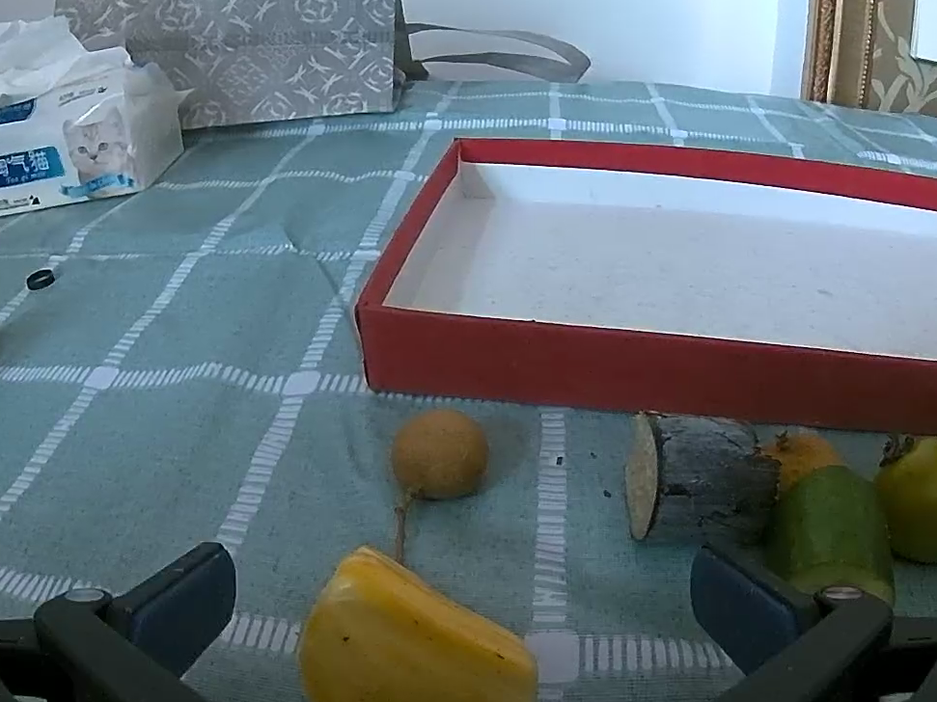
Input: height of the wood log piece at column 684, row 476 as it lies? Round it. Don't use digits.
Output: Three centimetres.
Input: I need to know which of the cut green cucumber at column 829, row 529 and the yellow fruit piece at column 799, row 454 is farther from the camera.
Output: The yellow fruit piece.
